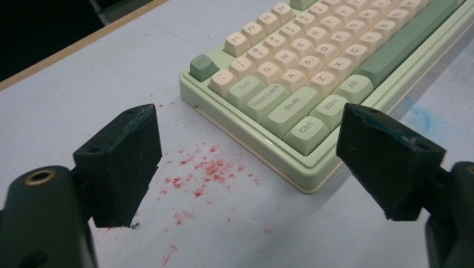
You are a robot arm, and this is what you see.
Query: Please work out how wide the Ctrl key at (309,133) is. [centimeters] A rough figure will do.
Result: 2
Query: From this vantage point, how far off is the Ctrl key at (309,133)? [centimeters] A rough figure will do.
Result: 14
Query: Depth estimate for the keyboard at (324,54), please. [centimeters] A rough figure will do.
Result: 18
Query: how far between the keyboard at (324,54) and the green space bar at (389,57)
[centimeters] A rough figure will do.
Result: 4
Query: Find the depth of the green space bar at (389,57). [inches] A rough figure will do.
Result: 6
